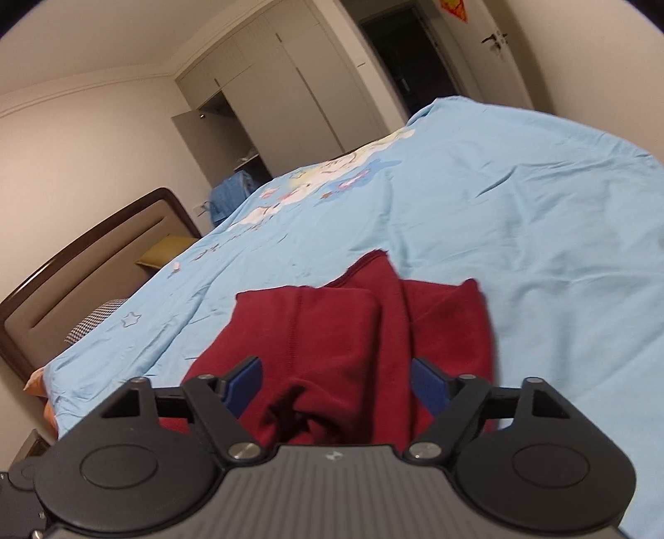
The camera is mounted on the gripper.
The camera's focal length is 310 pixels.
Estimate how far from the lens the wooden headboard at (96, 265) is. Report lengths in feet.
Approx. 5.2 ft.
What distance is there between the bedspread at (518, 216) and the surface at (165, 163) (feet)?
Approx. 10.1 ft.
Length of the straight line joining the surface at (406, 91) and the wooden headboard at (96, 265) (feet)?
Approx. 13.6 ft.
